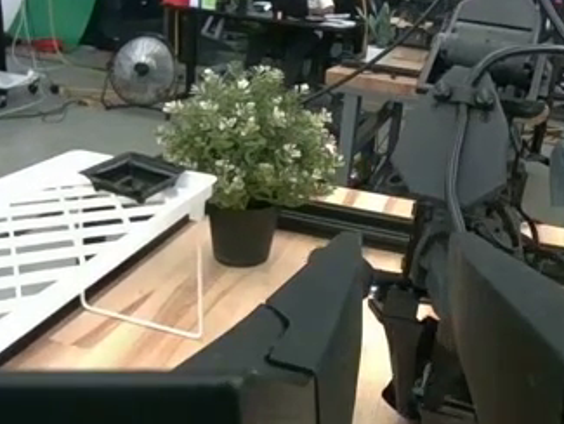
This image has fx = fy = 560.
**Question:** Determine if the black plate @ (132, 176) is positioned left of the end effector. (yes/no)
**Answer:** Yes.

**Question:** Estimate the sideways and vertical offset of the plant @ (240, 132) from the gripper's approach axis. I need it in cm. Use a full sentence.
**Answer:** To center the plant @ (240, 132) on the tool axis, the gripper moves 12.3 cm left and 9.9 cm down.

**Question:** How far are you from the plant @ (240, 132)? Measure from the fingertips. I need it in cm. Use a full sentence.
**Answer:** Measured at the fingertips, my distance to the plant @ (240, 132) is 44.3 cm.

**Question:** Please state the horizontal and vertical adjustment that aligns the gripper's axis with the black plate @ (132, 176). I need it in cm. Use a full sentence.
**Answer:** To line the gripper up with the black plate @ (132, 176) in its own frame, it should move 18.4 cm left and 10.1 cm down.

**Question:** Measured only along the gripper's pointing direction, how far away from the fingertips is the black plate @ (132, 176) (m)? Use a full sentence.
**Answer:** Along where the gripper points, the separation between its tips and the black plate @ (132, 176) is 0.305 m.

